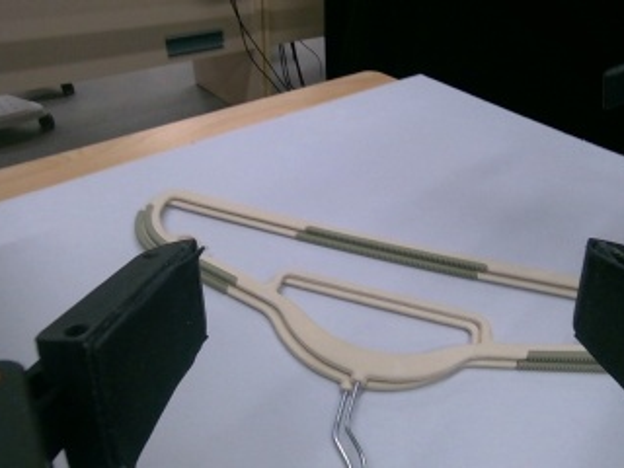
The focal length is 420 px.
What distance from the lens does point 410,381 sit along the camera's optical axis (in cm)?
25.0

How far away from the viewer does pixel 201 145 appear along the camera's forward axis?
46.1cm

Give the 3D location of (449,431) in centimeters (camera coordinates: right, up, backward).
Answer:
(7.7, -11.0, -22.9)

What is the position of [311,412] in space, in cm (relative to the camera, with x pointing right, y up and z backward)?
(0.0, -10.0, -23.7)

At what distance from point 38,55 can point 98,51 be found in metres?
0.157

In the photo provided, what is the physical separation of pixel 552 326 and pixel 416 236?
0.125 m

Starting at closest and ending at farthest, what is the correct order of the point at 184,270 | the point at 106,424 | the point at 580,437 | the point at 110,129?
the point at 106,424 < the point at 184,270 < the point at 580,437 < the point at 110,129

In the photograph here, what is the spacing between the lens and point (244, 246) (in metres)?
0.341

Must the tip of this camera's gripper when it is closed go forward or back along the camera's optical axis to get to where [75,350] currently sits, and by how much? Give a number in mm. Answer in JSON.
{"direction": "back", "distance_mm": 51}

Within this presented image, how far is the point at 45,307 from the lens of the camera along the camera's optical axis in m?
0.290

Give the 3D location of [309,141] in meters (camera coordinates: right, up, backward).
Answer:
(-0.002, 0.105, -0.479)

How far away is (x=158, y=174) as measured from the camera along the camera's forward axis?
0.416m

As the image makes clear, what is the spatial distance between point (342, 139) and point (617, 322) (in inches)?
16.95

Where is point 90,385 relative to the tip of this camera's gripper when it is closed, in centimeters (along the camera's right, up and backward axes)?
(-5.0, -1.5, 5.0)

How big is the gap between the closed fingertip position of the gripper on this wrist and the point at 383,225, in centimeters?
26.1

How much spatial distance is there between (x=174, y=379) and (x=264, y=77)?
176.0cm

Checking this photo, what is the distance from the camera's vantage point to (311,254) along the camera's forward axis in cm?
33.7

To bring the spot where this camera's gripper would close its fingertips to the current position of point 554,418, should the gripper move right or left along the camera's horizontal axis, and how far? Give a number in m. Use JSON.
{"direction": "right", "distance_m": 0.122}

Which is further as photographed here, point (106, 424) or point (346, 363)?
point (346, 363)

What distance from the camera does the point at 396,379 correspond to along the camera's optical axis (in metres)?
0.250

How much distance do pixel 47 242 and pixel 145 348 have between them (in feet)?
1.045

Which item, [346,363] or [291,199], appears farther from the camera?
[291,199]

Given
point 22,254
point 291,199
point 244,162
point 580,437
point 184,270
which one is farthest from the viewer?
point 244,162

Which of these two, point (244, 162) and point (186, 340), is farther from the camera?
point (244, 162)

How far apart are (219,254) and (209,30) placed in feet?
4.542

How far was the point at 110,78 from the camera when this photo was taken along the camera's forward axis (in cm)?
211.6

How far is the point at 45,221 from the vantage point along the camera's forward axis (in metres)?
0.357
